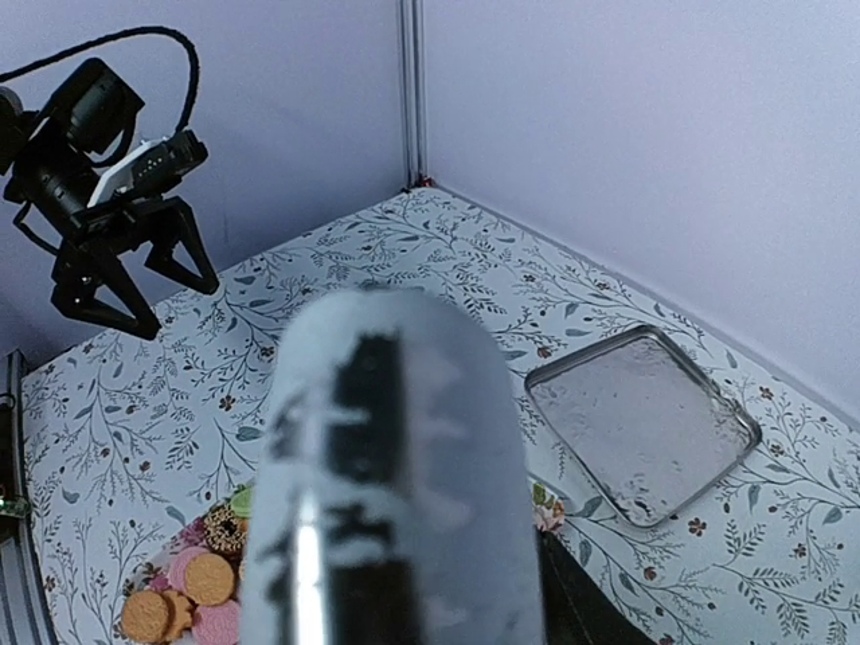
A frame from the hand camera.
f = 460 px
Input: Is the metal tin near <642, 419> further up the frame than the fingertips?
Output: Yes.
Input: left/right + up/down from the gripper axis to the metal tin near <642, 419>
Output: It's 19.4 centimeters right and 16.0 centimeters down.
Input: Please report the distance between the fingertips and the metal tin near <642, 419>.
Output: Estimated at 35.1 centimeters.
